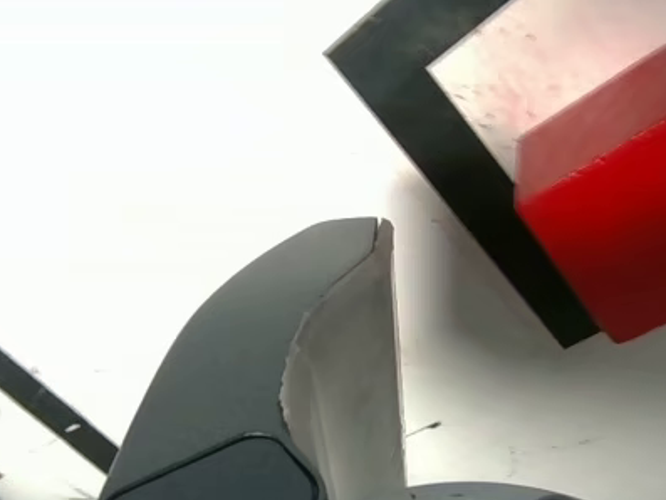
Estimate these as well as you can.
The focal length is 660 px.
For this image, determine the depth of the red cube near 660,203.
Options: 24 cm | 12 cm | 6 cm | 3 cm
12 cm
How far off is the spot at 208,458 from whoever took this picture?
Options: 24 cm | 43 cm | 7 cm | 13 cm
7 cm
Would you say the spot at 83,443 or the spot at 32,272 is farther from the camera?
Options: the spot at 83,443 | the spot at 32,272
the spot at 83,443
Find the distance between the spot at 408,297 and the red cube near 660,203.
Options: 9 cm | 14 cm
9 cm
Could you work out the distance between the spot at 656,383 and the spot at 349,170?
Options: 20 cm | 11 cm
11 cm
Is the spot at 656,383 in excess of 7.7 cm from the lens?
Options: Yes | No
Yes
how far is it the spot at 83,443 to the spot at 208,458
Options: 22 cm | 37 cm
22 cm
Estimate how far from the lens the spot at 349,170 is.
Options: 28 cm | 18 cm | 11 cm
18 cm
